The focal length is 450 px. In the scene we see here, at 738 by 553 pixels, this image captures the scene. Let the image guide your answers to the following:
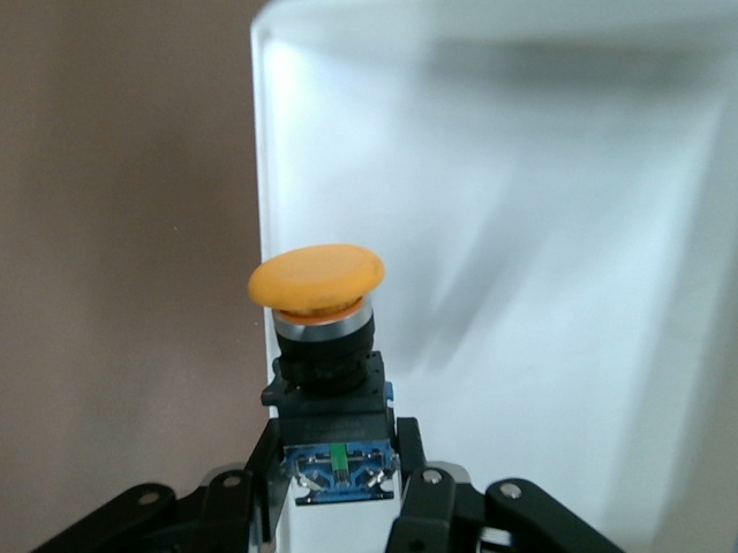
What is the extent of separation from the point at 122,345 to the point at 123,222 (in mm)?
110

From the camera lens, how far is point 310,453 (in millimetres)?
137

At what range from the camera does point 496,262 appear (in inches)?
11.86

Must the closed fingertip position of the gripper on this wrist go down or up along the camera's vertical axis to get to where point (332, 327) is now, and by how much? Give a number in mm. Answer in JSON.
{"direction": "up", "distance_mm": 46}

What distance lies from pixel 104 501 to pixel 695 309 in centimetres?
54.3

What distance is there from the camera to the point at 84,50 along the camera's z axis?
12.89 inches

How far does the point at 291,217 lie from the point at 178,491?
319 millimetres

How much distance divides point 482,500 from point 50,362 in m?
0.428

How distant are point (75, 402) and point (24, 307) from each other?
97mm

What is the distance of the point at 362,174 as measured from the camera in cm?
28.4

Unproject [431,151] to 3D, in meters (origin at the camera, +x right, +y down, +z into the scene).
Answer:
(0.038, -0.080, 0.282)

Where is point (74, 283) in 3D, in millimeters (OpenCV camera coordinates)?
(-256, 5, 381)

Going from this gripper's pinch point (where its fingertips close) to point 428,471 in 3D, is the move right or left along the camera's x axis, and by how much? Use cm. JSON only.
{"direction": "right", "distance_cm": 2.6}

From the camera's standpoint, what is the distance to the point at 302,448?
136mm

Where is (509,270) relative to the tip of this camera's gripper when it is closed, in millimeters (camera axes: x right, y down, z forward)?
(104, -65, 139)

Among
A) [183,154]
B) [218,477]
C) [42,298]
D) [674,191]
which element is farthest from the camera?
[42,298]

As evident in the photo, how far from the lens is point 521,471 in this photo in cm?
34.2

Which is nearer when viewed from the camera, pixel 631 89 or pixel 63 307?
pixel 631 89

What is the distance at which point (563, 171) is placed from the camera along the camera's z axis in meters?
0.285

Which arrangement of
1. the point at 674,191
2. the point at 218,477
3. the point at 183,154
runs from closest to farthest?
the point at 218,477
the point at 674,191
the point at 183,154

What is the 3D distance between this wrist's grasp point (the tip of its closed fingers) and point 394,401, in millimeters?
171

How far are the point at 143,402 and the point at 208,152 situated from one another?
23.4 cm

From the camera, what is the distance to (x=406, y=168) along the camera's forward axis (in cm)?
28.4

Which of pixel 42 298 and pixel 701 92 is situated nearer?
pixel 701 92

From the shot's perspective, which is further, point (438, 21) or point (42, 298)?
point (42, 298)

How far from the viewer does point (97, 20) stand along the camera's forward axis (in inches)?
12.68

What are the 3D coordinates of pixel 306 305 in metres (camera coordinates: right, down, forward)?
(-0.018, 0.008, 0.122)
